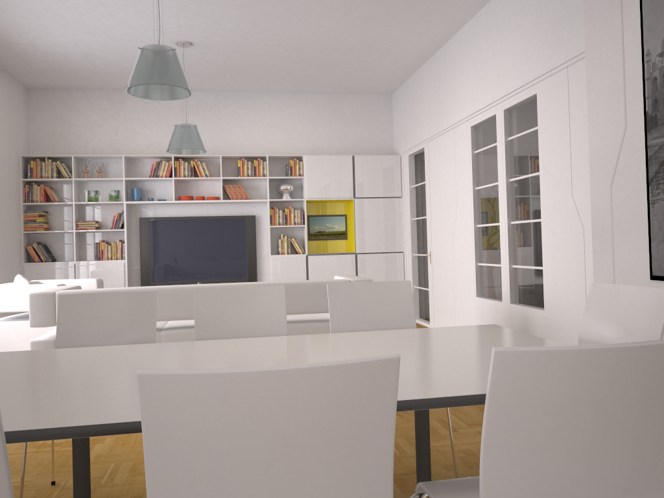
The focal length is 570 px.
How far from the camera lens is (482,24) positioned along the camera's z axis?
19.2 feet

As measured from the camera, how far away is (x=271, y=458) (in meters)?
1.06

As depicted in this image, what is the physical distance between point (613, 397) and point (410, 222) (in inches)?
285

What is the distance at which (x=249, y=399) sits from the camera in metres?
1.01

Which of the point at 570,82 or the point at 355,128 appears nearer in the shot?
the point at 570,82

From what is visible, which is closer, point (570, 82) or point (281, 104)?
point (570, 82)

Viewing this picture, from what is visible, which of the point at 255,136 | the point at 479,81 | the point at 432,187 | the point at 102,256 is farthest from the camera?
the point at 255,136

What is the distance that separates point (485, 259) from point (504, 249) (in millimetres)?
530

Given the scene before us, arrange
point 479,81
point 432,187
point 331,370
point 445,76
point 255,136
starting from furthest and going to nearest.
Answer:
point 255,136 → point 432,187 → point 445,76 → point 479,81 → point 331,370

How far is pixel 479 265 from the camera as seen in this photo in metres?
6.19

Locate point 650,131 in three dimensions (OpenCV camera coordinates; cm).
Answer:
(184, -61, 332)

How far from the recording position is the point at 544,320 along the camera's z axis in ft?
15.9

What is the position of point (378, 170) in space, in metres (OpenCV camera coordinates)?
(0.70, -1.00, 8.66)

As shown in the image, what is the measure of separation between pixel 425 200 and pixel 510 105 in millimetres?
3369

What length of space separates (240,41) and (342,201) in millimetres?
3082

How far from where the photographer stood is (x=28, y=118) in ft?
26.8

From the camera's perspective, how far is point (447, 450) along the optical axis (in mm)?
3130

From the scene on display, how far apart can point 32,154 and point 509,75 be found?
657cm

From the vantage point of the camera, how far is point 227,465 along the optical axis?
105cm

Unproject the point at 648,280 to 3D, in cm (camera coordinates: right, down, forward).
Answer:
(187, 26, 340)

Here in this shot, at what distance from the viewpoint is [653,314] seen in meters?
2.16

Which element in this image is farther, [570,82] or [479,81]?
[479,81]

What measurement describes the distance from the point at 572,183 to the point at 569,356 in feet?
11.9
